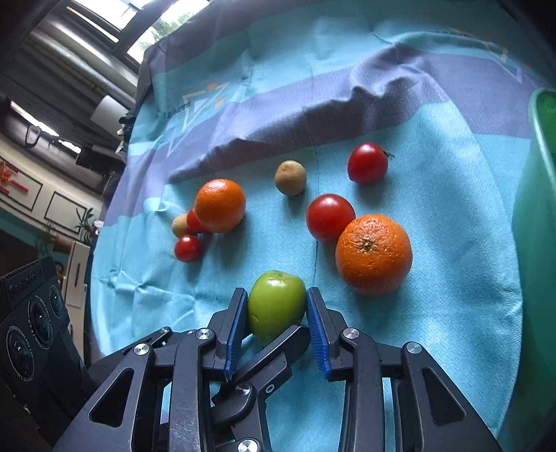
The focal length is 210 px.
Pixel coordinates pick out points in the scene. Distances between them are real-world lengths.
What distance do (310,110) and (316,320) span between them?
0.157m

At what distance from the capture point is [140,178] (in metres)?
0.354

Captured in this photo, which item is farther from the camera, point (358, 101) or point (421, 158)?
point (358, 101)

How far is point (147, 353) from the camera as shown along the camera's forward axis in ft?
0.206

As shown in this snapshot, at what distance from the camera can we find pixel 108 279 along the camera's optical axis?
300mm

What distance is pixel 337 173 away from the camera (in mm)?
157

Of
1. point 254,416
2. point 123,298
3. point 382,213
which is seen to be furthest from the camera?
point 123,298

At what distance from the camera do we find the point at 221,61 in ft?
1.114

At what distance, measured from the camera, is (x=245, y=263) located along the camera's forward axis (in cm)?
17.0

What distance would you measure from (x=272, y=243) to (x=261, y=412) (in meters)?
0.121

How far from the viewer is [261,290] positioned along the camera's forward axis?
111mm

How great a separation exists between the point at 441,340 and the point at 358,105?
0.171 m

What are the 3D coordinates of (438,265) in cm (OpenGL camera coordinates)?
(9.2, -1.5, -9.6)

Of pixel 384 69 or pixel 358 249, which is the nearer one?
pixel 358 249

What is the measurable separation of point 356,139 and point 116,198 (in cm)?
52.4

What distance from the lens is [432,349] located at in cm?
8.0

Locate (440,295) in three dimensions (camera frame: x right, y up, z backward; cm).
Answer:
(9.1, -3.1, -9.0)

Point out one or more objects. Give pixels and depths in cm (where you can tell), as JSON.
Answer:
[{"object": "green plastic bowl", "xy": [537, 223]}, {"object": "orange", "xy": [220, 205], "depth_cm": 15.9}, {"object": "green apple", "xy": [277, 305], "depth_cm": 10.6}, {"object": "small tan fruit", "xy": [181, 225], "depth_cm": 20.1}]
